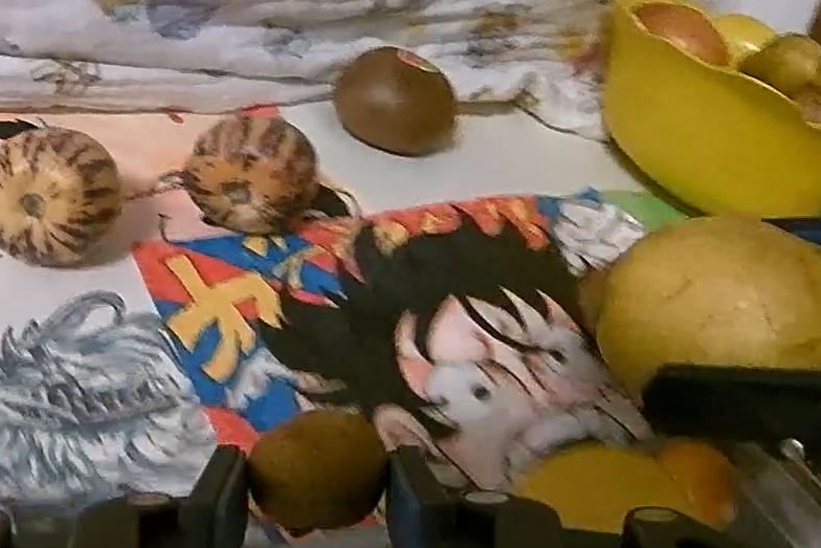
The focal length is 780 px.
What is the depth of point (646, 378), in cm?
17.2
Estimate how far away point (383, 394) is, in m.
0.269
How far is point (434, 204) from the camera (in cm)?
36.6
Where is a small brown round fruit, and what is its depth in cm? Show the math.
Pixel: (393, 102)
Edges: (335, 86), (455, 116)
Size in the image = √((455 − 335)² + (116 − 86)²) = 124 px
True size ≈ 6.6 cm
Distance from the camera = focal length × true size / size in the image = 780 × 6.6 / 124 = 41.5 cm
